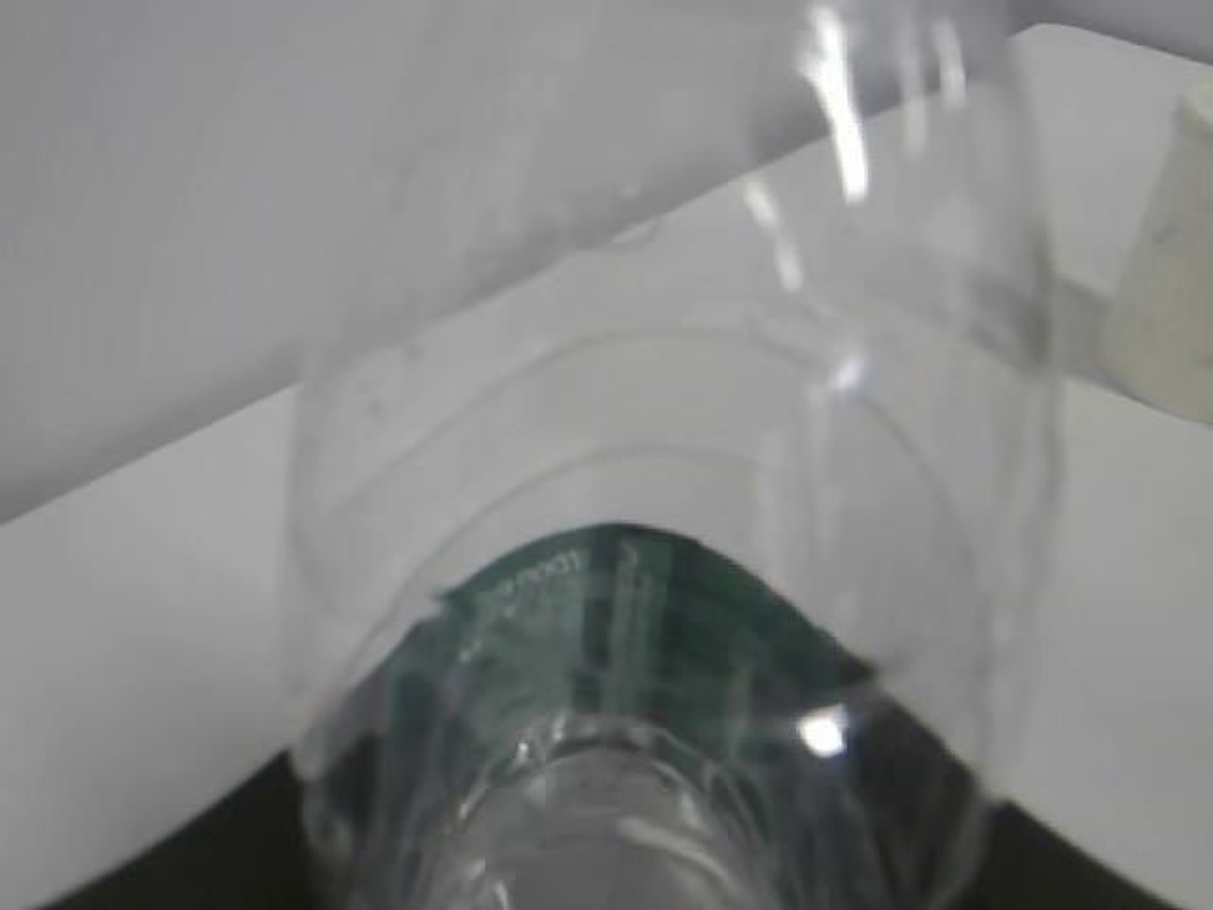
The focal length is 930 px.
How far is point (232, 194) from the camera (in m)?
0.25
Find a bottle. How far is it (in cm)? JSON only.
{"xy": [671, 484], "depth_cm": 25.9}
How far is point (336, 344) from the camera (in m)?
0.30
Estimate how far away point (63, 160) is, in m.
0.21
